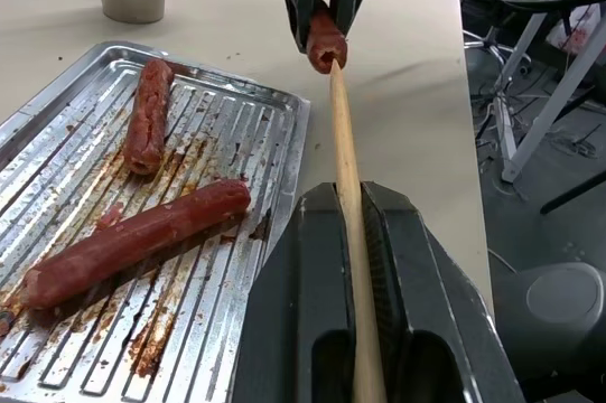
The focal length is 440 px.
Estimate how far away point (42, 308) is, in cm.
15.0
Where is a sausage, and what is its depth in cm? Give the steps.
Location: (326, 39)
Endpoints: (307, 42), (338, 30)
Size in the image = √((338 − 307)² + (42 − 30)²) = 33 px
True size ≈ 1.4 cm
Distance from the camera = focal length × true size / size in the image = 440 × 1.4 / 33 = 18.7 cm
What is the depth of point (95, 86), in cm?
26.1
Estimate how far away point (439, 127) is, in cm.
31.9
